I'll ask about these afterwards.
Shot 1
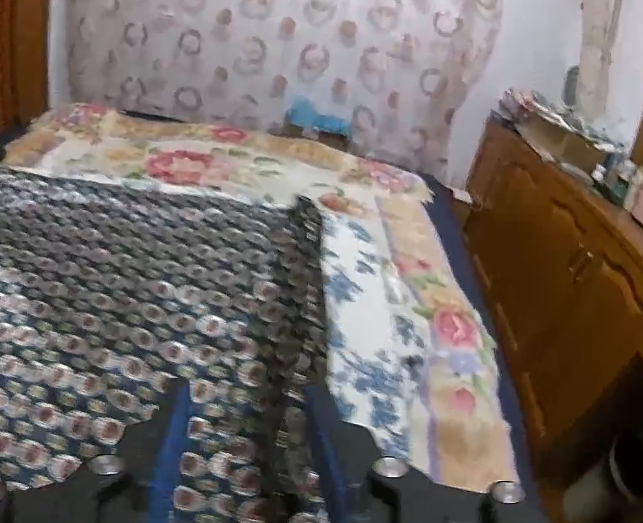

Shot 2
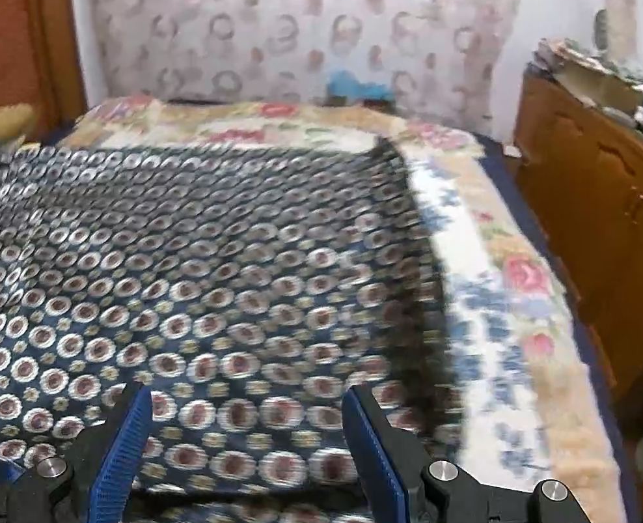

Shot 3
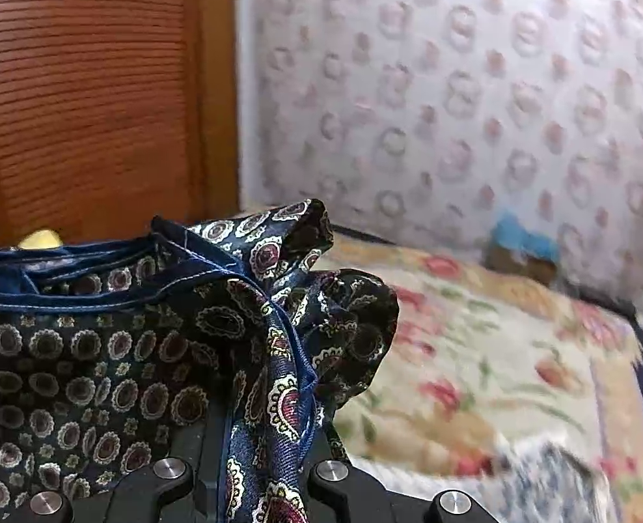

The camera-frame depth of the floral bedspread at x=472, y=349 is 90 centimetres.
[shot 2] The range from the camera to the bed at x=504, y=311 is 24 centimetres.
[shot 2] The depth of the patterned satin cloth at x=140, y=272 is 23 centimetres.
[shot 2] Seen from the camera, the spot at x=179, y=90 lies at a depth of 202 centimetres.
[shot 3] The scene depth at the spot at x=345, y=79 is 188 centimetres.
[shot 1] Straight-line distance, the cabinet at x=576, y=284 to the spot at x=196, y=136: 137 centimetres.
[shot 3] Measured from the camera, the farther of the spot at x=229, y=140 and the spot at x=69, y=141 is the spot at x=229, y=140.
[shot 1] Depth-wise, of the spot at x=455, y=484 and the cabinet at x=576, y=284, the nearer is the spot at x=455, y=484.
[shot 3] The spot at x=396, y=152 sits 192 centimetres from the camera.
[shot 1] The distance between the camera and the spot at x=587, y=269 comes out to 107 centimetres.
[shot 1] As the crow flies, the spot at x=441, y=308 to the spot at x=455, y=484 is 40 centimetres.
